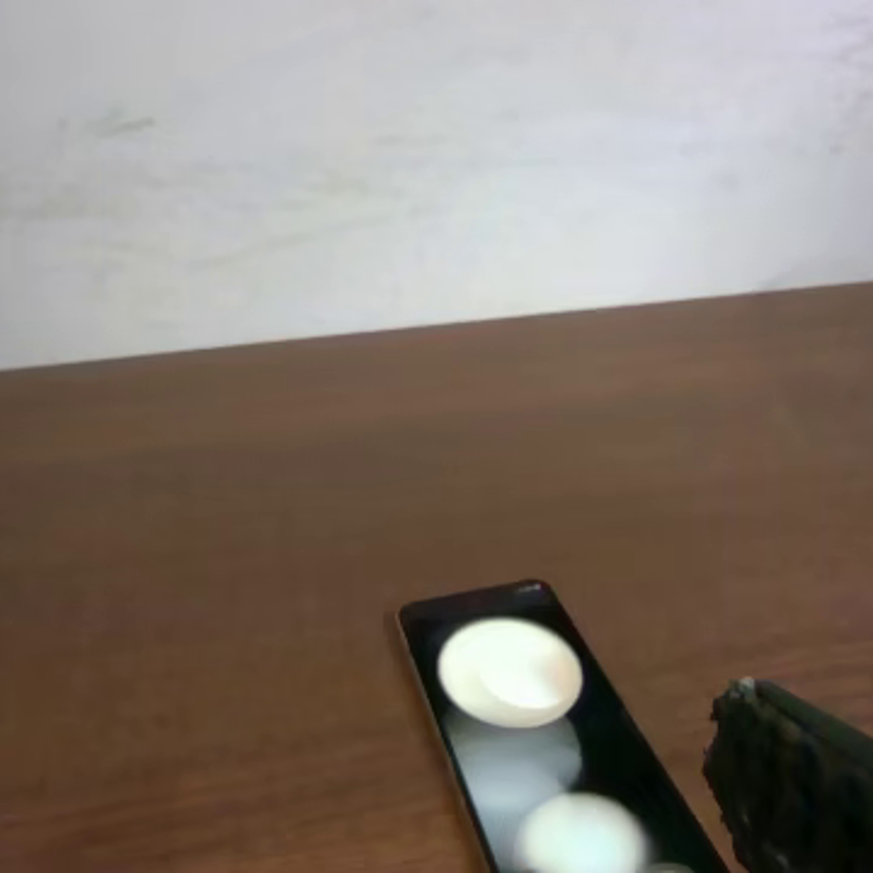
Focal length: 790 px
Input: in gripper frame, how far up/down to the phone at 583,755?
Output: down 150 millimetres
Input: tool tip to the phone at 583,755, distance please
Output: 213 millimetres
